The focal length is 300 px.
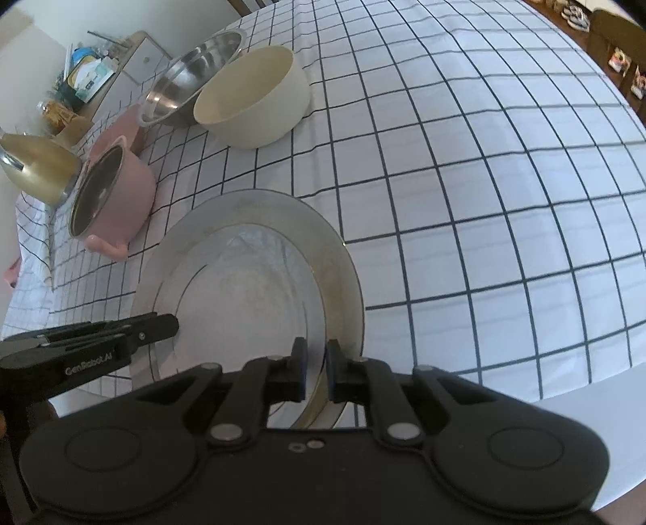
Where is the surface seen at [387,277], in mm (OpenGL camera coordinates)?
(45, -1, -190)

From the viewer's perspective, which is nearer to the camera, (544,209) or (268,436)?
(268,436)

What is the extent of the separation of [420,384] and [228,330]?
0.467ft

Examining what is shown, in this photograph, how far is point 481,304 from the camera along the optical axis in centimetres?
16.2

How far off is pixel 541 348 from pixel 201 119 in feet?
1.07

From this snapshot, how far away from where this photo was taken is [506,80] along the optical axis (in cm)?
19.1

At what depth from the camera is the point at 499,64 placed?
198 millimetres

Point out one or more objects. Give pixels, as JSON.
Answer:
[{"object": "brass vessel", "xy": [36, 174]}]

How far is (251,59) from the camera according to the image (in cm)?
24.9

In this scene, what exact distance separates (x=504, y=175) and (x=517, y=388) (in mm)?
143

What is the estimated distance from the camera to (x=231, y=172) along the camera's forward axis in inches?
10.90

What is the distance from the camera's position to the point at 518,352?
0.14m

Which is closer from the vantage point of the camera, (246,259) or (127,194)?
(246,259)

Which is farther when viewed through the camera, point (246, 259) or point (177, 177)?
point (177, 177)

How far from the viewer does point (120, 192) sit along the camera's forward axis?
0.26 m

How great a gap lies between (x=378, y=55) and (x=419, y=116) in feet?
0.37

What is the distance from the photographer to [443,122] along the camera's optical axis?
20.5 centimetres

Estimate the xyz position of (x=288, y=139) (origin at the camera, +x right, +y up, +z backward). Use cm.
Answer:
(-2.7, 12.7, -26.0)
